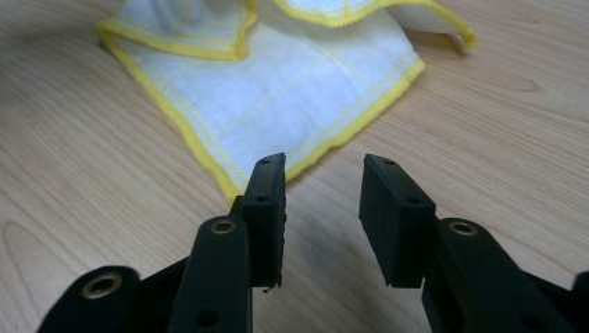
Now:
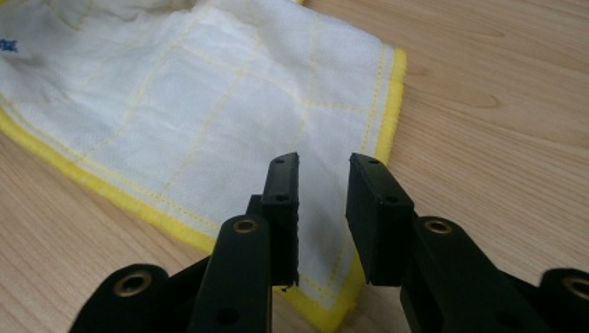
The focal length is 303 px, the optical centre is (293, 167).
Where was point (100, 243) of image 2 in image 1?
[158, 212]
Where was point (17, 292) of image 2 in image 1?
[83, 255]
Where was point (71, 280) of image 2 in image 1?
[133, 246]
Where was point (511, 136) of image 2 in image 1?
[551, 119]
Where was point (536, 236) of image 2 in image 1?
[581, 212]
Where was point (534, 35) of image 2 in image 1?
[569, 22]
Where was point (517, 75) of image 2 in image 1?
[554, 61]
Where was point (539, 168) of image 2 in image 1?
[580, 149]
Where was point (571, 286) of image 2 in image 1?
on the gripper
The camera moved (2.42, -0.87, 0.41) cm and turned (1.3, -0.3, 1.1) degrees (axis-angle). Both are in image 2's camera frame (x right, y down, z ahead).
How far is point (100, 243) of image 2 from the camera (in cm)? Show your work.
In image 1: (158, 212)
Lens distortion: small
Without the rotation = (158, 212) rotated by (-1.3, 0.3, -1.1) degrees = (160, 222)
Shift in x = 160 − 100 = 60 px
Pixels from centre = 160 − 293 = -133 px
Depth = (focal length × move right − pixels from centre × move ahead) / shift = (303 × 2.42 − (-133) × 0.41) / 60 = (733.26 − (-54.53)) / 60 = 787.79 / 60 = 13.1 cm
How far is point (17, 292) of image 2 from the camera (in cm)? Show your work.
In image 1: (83, 255)
Lens distortion: small
Without the rotation = (83, 255) rotated by (-1.3, 0.3, -1.1) degrees = (86, 266)
Shift in x = 86 − 17 = 69 px
Pixels from centre = 86 − 293 = -207 px
Depth = (focal length × move right − pixels from centre × move ahead) / shift = (303 × 2.42 − (-207) × 0.41) / 69 = (733.26 − (-84.87)) / 69 = 818.13 / 69 = 11.9 cm
